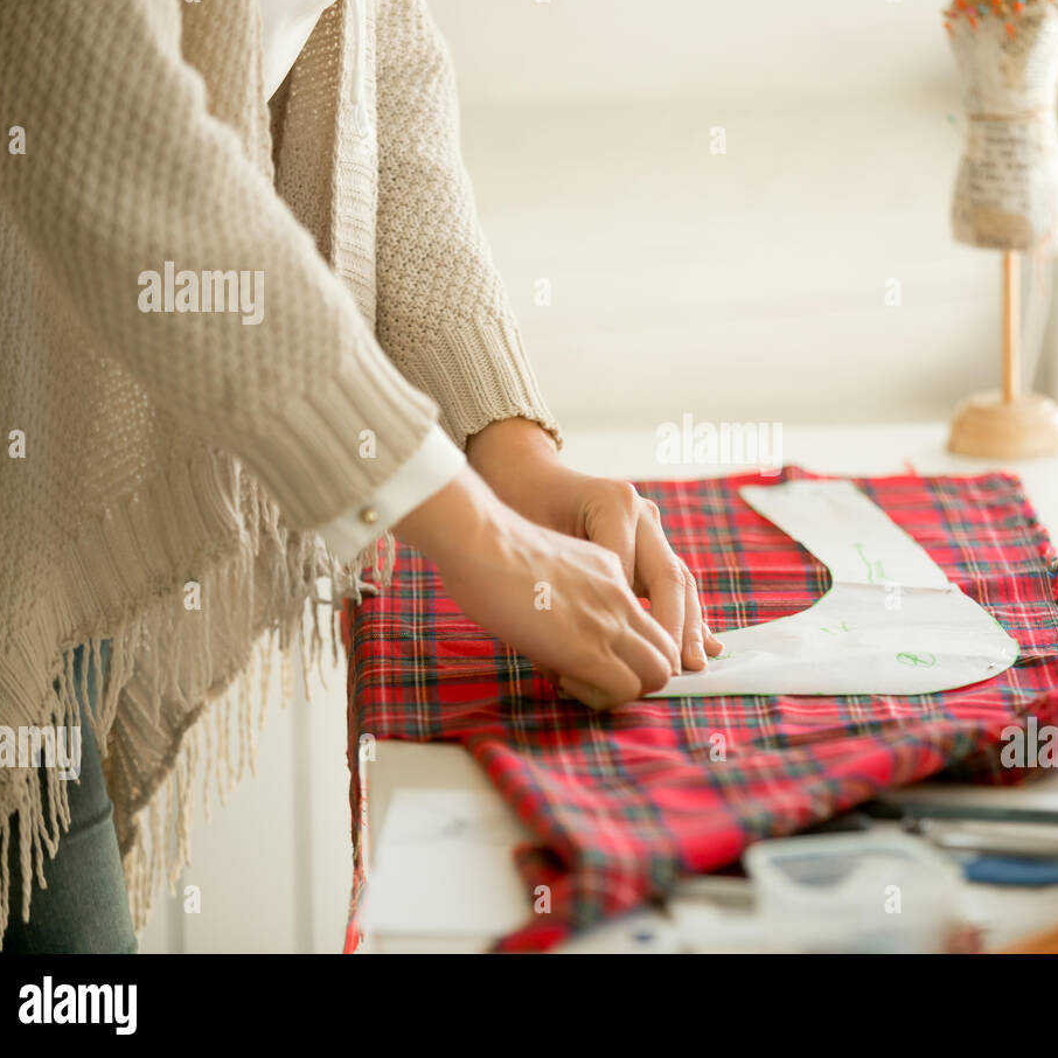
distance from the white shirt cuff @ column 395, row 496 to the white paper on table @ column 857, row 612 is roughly 31.7 cm
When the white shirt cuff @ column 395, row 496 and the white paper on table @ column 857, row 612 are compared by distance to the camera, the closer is the white shirt cuff.
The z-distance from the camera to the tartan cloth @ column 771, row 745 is 109.1 cm.
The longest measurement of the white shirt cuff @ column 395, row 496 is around 7.5 cm.
